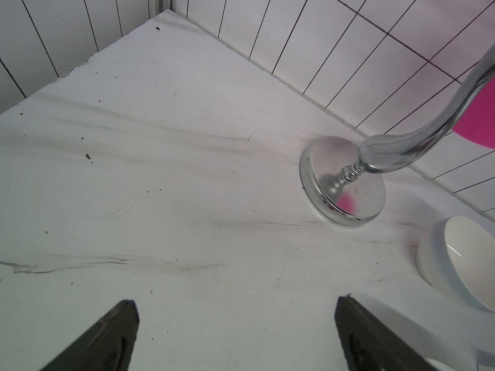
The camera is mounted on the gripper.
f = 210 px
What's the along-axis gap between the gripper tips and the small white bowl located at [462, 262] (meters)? 0.178
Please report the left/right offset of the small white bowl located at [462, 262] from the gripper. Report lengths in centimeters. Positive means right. 36.6
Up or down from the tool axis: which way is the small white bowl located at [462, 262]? down
